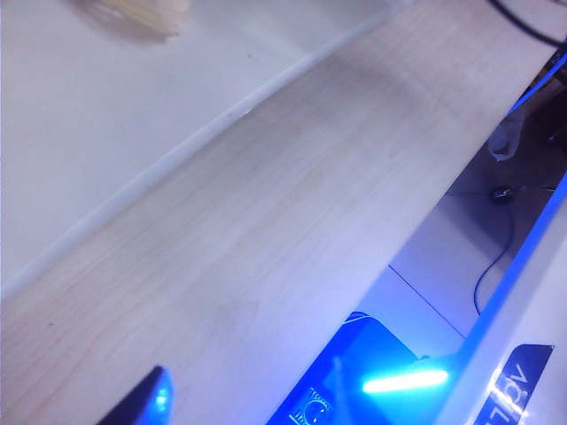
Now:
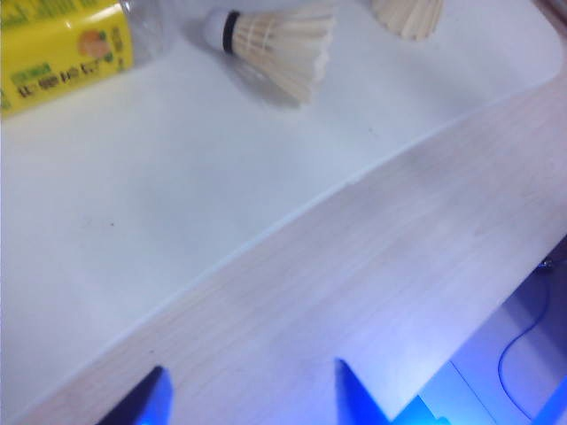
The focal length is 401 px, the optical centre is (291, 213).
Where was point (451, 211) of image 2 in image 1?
[362, 135]
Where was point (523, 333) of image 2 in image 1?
[493, 262]
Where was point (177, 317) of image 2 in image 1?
[75, 285]
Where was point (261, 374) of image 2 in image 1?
[177, 327]
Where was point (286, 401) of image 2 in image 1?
[207, 348]
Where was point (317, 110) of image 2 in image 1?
[187, 42]
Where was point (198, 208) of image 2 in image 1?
[59, 161]
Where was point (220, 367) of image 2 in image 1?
[130, 327]
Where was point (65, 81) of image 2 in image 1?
out of view
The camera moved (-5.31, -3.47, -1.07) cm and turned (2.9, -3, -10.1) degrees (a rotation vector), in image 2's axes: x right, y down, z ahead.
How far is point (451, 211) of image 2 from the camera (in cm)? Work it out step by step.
Same point in image 1: (362, 135)
Lens distortion: small
With the camera's turn undone = (362, 135) rotated by (-2.9, 3, 10.1) degrees = (394, 171)
Shift in x = 394 - 451 = -57 px
Pixels from centre = 394 - 291 = 103 px
Depth = (focal length × move right - pixels from centre × move ahead) / shift = (401 × (-5.31) - 103 × (-1.07)) / (-57) = (-2129.31 - (-110.21)) / (-57) = -2019.1 / (-57) = 35.4 cm
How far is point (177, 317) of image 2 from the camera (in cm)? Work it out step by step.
Same point in image 1: (75, 285)
Lens distortion: small
With the camera's turn undone = (75, 285) rotated by (-2.9, 3, 10.1) degrees = (89, 267)
Shift in x = 89 - 177 = -88 px
Pixels from centre = 89 - 291 = -202 px
Depth = (focal length × move right - pixels from centre × move ahead) / shift = (401 × (-5.31) - (-202) × (-1.07)) / (-88) = (-2129.31 - 216.14) / (-88) = -2345.45 / (-88) = 26.7 cm
